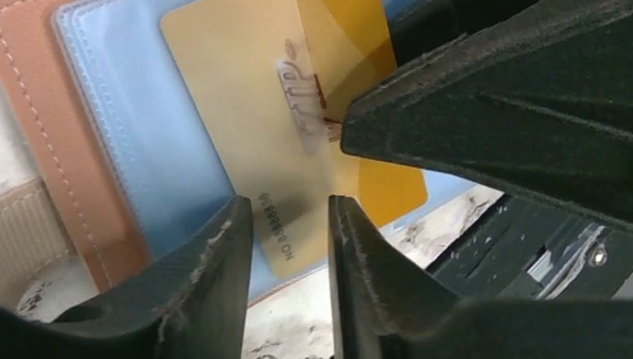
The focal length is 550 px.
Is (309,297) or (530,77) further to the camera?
(309,297)

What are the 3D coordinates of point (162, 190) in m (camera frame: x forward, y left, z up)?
(0.135, 0.037, -0.003)

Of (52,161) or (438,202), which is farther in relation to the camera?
(438,202)

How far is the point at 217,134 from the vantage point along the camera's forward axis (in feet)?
0.454

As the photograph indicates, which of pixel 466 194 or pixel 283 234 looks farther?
pixel 466 194

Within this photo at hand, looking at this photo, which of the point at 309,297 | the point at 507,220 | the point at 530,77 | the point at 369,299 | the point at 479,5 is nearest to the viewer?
the point at 369,299

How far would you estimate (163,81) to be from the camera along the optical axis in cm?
12.7

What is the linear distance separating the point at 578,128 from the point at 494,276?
13.7cm

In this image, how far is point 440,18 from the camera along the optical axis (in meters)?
0.143

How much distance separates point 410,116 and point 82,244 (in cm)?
8.1

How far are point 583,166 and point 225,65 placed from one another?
8.9 cm

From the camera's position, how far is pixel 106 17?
116 millimetres

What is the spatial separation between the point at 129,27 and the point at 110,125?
22 mm

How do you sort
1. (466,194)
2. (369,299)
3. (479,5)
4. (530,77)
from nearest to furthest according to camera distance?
(369,299), (530,77), (479,5), (466,194)

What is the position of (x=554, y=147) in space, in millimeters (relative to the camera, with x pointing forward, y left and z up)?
(126, -55, 7)

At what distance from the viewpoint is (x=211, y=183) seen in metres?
0.142

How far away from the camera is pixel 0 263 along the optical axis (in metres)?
0.123

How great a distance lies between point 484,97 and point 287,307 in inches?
3.77

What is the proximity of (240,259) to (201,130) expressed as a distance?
0.119 feet

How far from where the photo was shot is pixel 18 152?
119mm

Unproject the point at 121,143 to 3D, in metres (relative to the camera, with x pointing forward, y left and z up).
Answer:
(0.126, 0.044, 0.008)

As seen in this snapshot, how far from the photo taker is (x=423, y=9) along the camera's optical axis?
0.466 ft

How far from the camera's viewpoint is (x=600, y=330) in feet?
0.111
